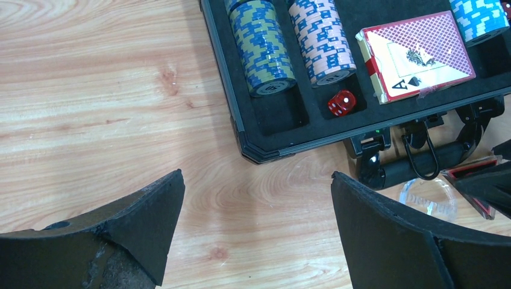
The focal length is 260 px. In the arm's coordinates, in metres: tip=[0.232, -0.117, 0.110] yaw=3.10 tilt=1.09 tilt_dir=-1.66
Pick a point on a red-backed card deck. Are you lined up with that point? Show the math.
Red-backed card deck: at (414, 51)
Where the gripper would land, going straight down: (247, 186)
Gap right in the image ≈ 0.136 m
Gap up in the image ≈ 0.113 m
Image right, in the arm's axes = (cos(yaw), sin(yaw)) = (cos(3.10), sin(3.10)) = (-0.999, 0.042)
Image up, in the arm's axes = (-sin(yaw), cos(yaw)) = (-0.042, -0.999)
Move = gap right × image right + gap up × image up = 0.136 × (-0.999, 0.042) + 0.113 × (-0.042, -0.999) = (-0.141, -0.107) m
Goal = tip + move = (0.232, -0.117) + (-0.141, -0.107) = (0.091, -0.224) m
Length of the move = √((-0.141)² + (-0.107)²) = 0.177 m
Lined up (within 0.02 m)? 0.177 ≥ 0.02, so no
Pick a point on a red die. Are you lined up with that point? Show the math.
Red die: at (343, 102)
Where the gripper would land, going straight down: (247, 186)
Gap right in the image ≈ 0.077 m
Gap up in the image ≈ 0.068 m
Image right, in the arm's axes = (cos(yaw), sin(yaw)) = (cos(3.10), sin(3.10)) = (-0.999, 0.042)
Image up, in the arm's axes = (-sin(yaw), cos(yaw)) = (-0.042, -0.999)
Move = gap right × image right + gap up × image up = 0.077 × (-0.999, 0.042) + 0.068 × (-0.042, -0.999) = (-0.080, -0.065) m
Goal = tip + move = (0.232, -0.117) + (-0.080, -0.065) = (0.152, -0.182) m
Length of the move = √((-0.080)² + (-0.065)²) = 0.103 m
Lined up (within 0.02 m)? 0.103 ≥ 0.02, so no
